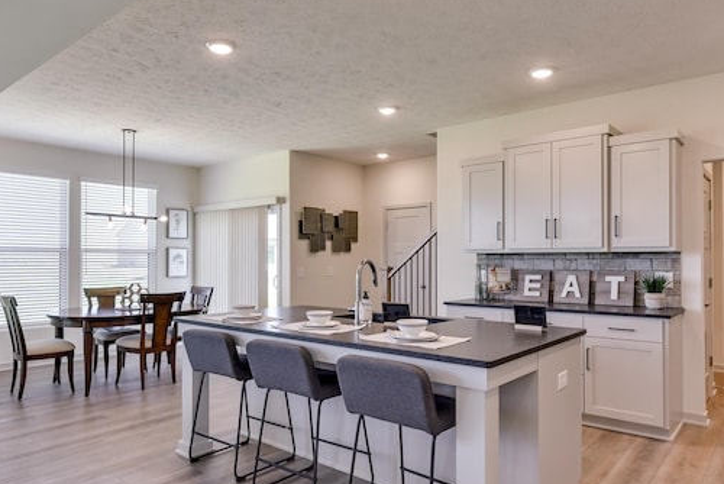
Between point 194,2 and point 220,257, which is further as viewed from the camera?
point 220,257

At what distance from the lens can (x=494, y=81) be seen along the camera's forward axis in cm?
405

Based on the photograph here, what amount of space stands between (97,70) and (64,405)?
2.85m

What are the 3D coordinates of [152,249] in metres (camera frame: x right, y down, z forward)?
(-2.98, 0.12, 7.34)

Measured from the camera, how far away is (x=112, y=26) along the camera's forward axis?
3.13m

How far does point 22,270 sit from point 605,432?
6419 mm

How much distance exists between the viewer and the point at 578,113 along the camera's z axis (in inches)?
178

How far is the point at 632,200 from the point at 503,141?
124 cm

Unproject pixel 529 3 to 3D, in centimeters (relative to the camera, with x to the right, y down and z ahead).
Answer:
(92, -130, 283)

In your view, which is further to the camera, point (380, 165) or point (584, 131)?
point (380, 165)

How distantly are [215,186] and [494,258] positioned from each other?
14.4 ft

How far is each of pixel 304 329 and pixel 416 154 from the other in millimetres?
4535

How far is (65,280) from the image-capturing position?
21.2 ft

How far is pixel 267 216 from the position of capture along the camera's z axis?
22.4 ft

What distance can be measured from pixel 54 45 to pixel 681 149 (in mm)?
4296

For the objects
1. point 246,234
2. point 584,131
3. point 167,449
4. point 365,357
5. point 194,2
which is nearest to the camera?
point 365,357

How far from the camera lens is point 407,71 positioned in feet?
12.7

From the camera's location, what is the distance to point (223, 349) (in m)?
2.94

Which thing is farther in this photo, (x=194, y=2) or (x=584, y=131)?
(x=584, y=131)

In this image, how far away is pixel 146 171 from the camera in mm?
7253

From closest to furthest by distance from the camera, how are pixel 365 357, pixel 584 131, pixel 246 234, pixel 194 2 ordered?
1. pixel 365 357
2. pixel 194 2
3. pixel 584 131
4. pixel 246 234

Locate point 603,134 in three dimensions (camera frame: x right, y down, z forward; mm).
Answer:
(1898, -846, 4027)

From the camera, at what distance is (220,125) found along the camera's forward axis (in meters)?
5.37
